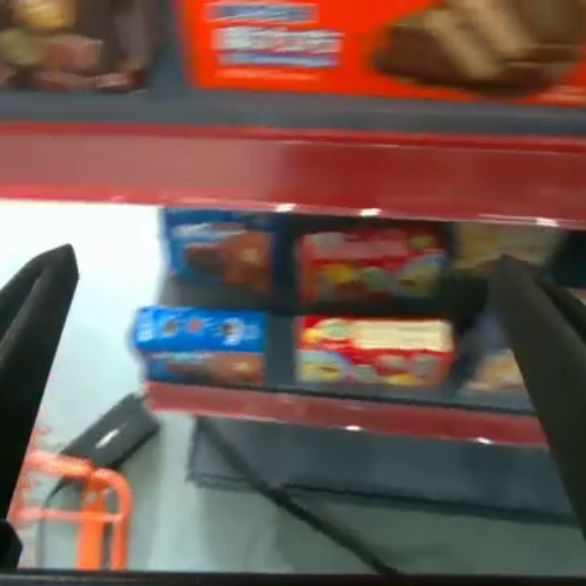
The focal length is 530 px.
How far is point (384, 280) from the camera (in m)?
0.600
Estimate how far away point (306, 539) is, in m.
0.935
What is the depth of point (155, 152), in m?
0.250
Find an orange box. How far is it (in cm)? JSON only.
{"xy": [521, 51], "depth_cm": 20.6}
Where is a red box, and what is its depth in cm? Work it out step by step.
Pixel: (355, 350)
Opposite edges: (297, 349), (454, 354)
Span in pixels = √((454 − 297)² + (354 − 349)²) = 157 px
True span ≈ 15.5 cm
Distance = focal length × true span / span in pixels = 530 × 15.5 / 157 = 52.3 cm
